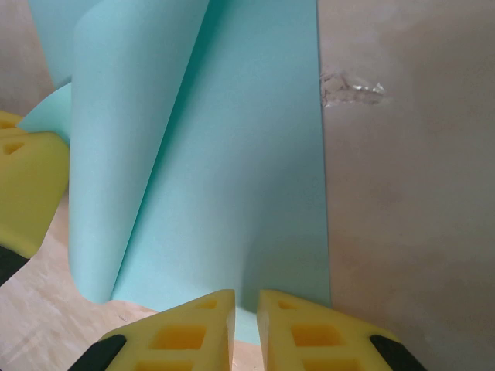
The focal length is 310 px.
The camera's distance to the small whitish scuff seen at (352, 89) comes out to 62 mm.
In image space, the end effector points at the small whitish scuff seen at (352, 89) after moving up.
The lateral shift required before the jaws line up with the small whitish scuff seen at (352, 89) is 21 mm right.
